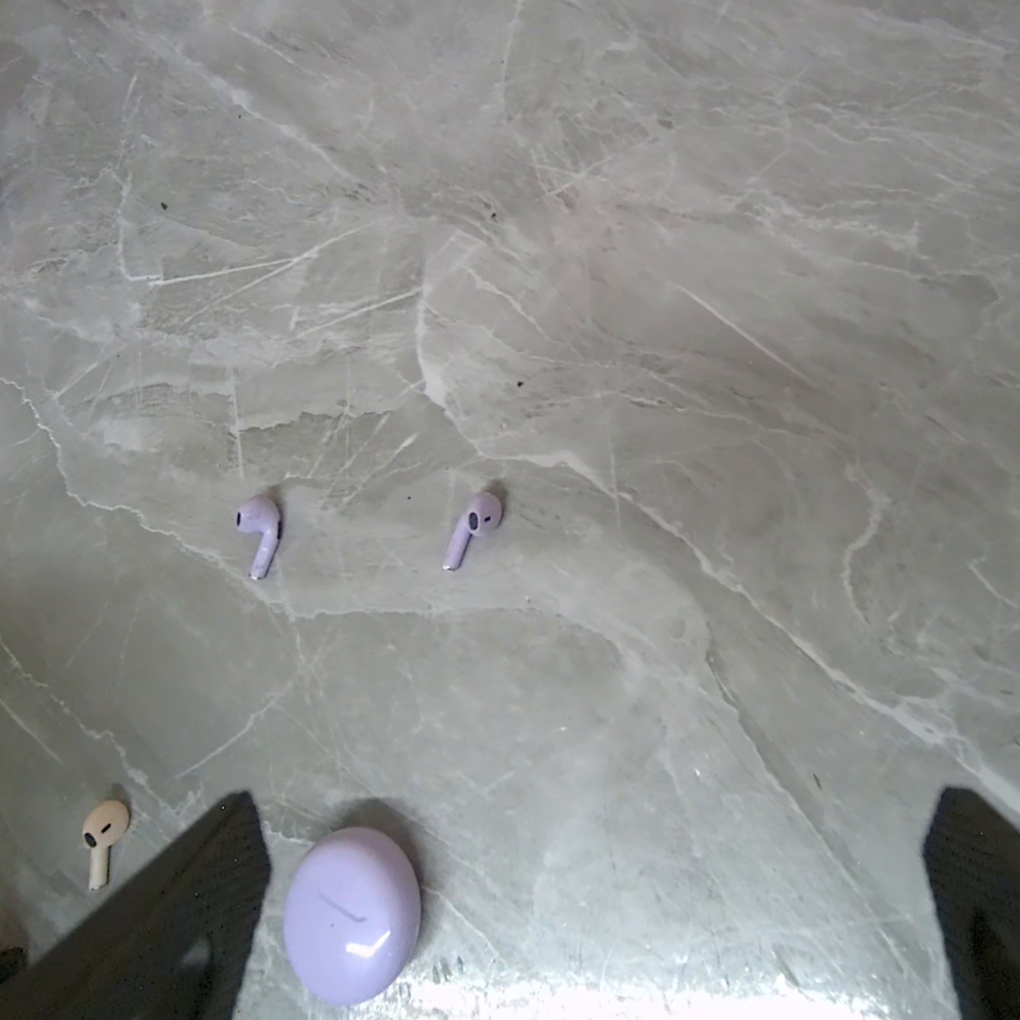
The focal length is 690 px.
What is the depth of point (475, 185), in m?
0.308
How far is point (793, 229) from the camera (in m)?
0.263
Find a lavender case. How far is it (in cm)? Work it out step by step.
Pixel: (351, 913)
Endpoints: (282, 917), (421, 917)
Size in the image = 421 − 282 = 139 px
Physical size ≈ 5.0 cm
Depth = focal length × physical size / size in the image = 690 × 5.0 / 139 = 24.8 cm
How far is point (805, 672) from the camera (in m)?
0.229
